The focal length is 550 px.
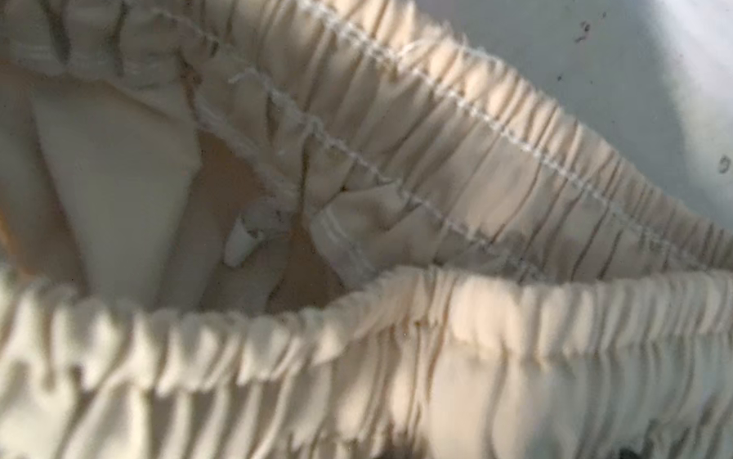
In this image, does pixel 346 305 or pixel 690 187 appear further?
pixel 690 187

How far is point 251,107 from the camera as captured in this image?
12.7 centimetres

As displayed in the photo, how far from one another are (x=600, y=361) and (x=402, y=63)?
0.06m

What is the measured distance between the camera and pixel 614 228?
0.353 ft

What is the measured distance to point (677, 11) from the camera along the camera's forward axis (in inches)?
4.30

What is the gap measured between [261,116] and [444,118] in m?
0.04

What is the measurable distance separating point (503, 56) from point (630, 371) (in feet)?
0.24

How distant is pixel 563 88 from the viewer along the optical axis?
0.400ft

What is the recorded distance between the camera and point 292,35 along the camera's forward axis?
0.11m

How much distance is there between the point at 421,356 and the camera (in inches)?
3.67

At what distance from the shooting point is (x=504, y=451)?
8.4 centimetres

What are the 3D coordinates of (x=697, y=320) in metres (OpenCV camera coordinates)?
(0.058, 0.015, 0.089)

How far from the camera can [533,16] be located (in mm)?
124

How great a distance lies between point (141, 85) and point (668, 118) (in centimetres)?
11.8

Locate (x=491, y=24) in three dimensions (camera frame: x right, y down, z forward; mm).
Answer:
(31, -47, 129)

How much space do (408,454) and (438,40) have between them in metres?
0.07

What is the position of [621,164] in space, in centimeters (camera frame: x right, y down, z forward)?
(5.2, -1.2, 10.4)

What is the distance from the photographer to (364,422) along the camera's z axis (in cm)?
9.5
